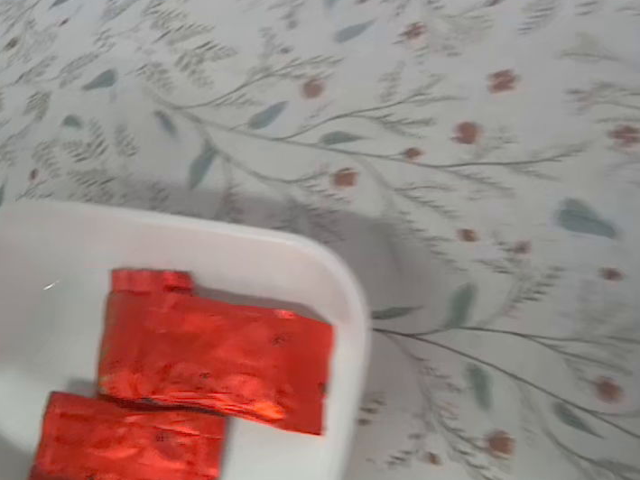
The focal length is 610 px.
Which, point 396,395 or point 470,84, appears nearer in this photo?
point 396,395

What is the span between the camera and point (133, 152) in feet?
1.39

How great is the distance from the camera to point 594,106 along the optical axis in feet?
1.20

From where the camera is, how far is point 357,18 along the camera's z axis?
17.26 inches

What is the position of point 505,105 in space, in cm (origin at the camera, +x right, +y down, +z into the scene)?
(10.6, -7.2, 37.7)

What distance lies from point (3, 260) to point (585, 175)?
332mm

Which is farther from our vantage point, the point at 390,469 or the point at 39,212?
the point at 39,212

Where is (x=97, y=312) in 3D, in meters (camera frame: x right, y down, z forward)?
(-0.139, 0.042, 0.360)

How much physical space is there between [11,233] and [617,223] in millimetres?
329

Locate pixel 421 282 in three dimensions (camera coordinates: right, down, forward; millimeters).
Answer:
(52, 22, 333)

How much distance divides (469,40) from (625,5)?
0.288 ft

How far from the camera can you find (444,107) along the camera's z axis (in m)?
0.39

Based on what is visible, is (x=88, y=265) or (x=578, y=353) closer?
(x=578, y=353)

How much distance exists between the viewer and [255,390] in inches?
11.65

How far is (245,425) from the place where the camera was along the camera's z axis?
0.31m

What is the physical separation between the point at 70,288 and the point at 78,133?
12.9 cm

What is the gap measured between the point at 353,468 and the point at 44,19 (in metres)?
0.45

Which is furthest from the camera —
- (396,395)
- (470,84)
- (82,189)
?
(82,189)

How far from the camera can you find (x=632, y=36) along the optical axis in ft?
1.25

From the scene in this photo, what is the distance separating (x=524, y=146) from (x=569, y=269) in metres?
0.07

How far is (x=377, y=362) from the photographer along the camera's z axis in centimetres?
31.5

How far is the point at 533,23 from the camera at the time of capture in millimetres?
404

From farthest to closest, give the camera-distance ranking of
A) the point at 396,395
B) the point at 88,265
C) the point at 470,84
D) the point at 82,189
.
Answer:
the point at 82,189 → the point at 470,84 → the point at 88,265 → the point at 396,395
